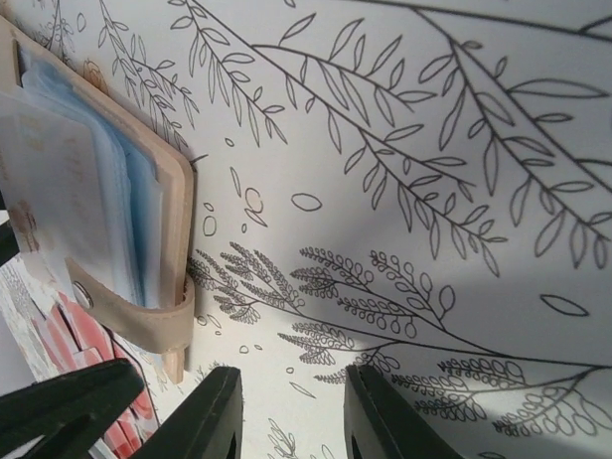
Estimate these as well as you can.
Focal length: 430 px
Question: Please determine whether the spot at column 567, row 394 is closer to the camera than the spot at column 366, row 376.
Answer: Yes

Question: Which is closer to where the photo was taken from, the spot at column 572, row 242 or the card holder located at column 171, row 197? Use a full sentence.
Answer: The spot at column 572, row 242 and the card holder located at column 171, row 197 differ in depth, and the closer of them is the spot at column 572, row 242.

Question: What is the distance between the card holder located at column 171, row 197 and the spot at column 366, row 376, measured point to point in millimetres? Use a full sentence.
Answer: A string stretched from the card holder located at column 171, row 197 to the spot at column 366, row 376 would measure 66 mm.

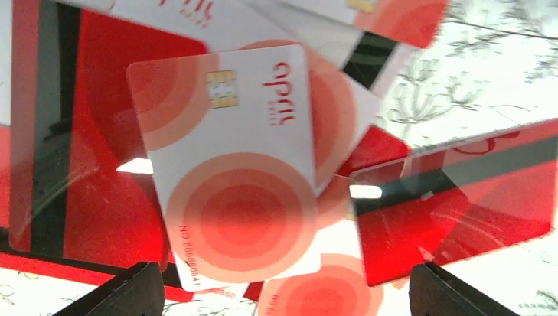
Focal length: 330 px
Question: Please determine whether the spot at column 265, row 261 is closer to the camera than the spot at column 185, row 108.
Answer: No

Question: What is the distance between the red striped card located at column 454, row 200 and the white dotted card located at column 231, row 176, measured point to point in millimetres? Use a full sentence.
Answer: A string stretched from the red striped card located at column 454, row 200 to the white dotted card located at column 231, row 176 would measure 88 mm.

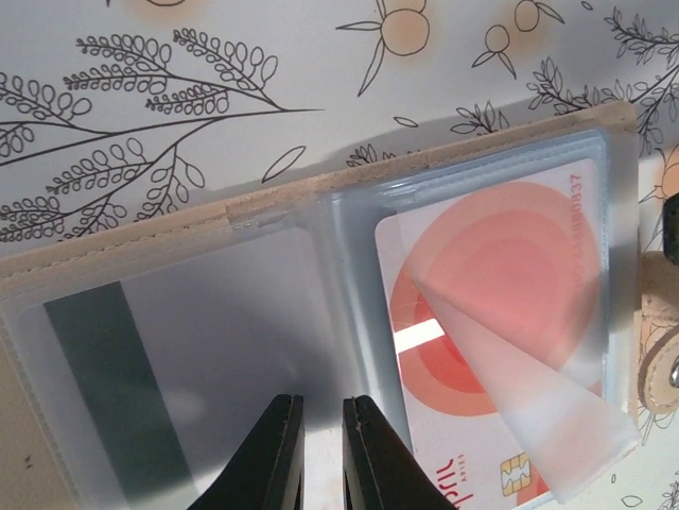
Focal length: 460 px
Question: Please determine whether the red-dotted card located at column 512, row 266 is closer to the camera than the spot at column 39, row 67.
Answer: No

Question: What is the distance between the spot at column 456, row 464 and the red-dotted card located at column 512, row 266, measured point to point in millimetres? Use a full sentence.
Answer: A string stretched from the spot at column 456, row 464 to the red-dotted card located at column 512, row 266 would measure 49 mm.

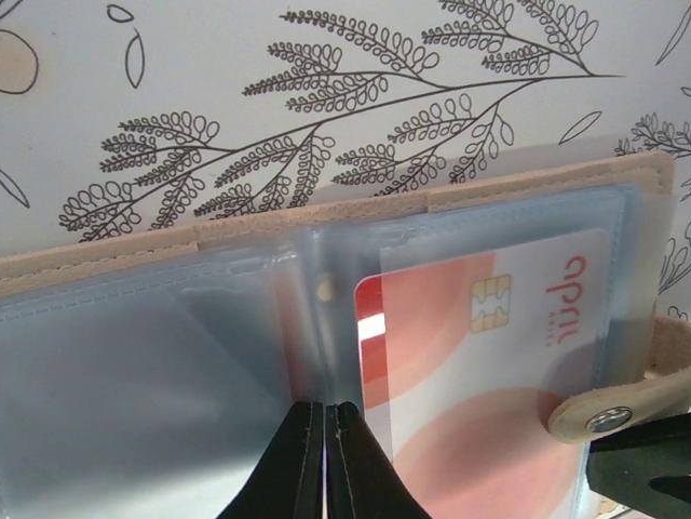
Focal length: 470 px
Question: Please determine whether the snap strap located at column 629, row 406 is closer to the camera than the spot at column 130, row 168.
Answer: No

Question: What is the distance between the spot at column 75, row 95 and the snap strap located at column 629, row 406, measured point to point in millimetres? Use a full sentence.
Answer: A string stretched from the spot at column 75, row 95 to the snap strap located at column 629, row 406 would measure 125 mm.

